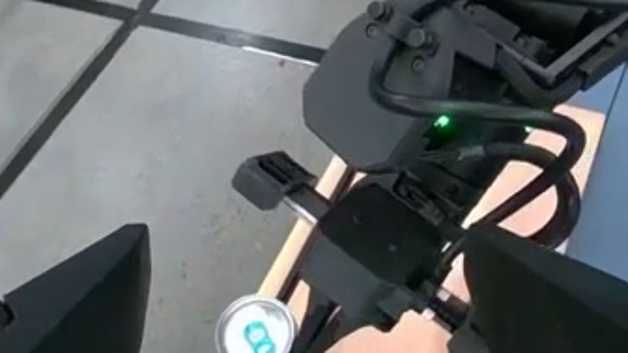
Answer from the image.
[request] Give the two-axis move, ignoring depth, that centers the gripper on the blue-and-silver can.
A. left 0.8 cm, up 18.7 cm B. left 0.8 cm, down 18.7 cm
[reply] B. left 0.8 cm, down 18.7 cm
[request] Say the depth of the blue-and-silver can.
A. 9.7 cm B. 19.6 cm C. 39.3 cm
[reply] C. 39.3 cm
